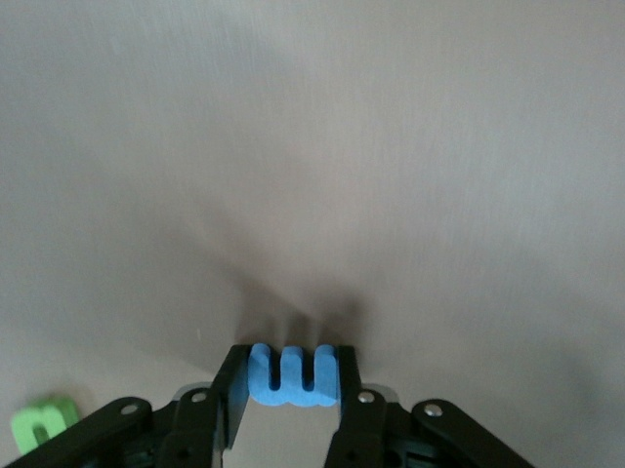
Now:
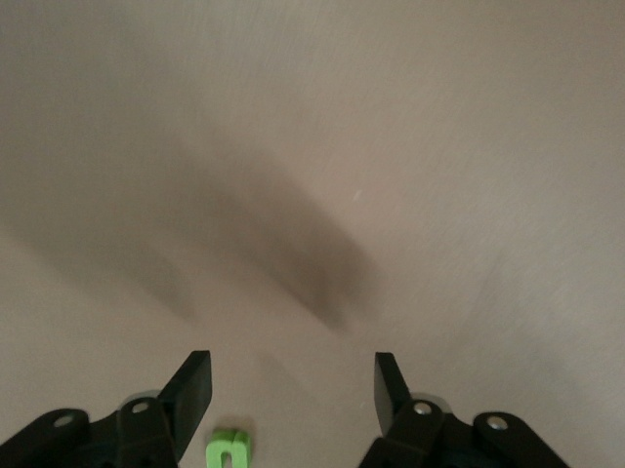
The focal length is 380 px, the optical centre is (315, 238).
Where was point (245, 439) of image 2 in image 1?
[64, 403]
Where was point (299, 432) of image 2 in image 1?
[132, 386]
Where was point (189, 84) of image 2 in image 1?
out of view
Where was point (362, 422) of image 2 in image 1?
[206, 359]
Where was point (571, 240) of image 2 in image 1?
[402, 61]
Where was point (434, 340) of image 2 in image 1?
[264, 231]
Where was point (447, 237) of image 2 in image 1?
[243, 84]
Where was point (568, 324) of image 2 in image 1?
[428, 179]
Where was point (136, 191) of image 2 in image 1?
out of view
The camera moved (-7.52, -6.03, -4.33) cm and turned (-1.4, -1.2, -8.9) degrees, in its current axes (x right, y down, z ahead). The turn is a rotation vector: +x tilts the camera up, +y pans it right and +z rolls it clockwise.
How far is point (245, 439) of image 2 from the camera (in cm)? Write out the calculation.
Match in image 1: (64, 403)
Lens distortion: small
With the camera's turn undone = (64, 403) rotated by (1.4, 1.2, 8.9) degrees = (56, 351)
Shift in x = 56 - 245 = -189 px
Pixels from centre = 56 - 315 = -259 px
Depth = (focal length · move right - pixels from centre · move ahead) / shift = (380 · (-7.52) - (-259) · (-4.33)) / (-189) = (-2857.6 - 1121.47) / (-189) = -3979.07 / (-189) = 21.1 cm
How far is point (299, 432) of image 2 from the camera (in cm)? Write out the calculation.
Match in image 1: (132, 386)
Lens distortion: small
With the camera's turn undone = (132, 386) rotated by (1.4, 1.2, 8.9) degrees = (124, 345)
Shift in x = 124 - 299 = -175 px
Pixels from centre = 124 - 315 = -191 px
Depth = (focal length · move right - pixels from centre · move ahead) / shift = (380 · (-7.52) - (-191) · (-4.33)) / (-175) = (-2857.6 - 827.03) / (-175) = -3684.63 / (-175) = 21.1 cm
